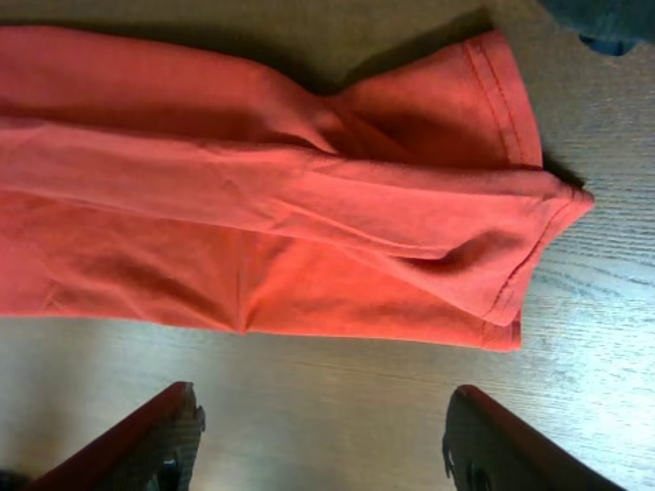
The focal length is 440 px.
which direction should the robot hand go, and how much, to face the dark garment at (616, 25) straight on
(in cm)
right 9.1 centimeters, up 7.6 centimeters
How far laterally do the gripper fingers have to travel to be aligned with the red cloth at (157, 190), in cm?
left 8.9 centimeters
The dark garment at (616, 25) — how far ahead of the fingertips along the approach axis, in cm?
approx. 8.1 centimeters
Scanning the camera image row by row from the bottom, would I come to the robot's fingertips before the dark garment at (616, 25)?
yes
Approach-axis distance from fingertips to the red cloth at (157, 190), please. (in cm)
approx. 15.5 centimeters
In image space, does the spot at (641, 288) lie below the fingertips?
no
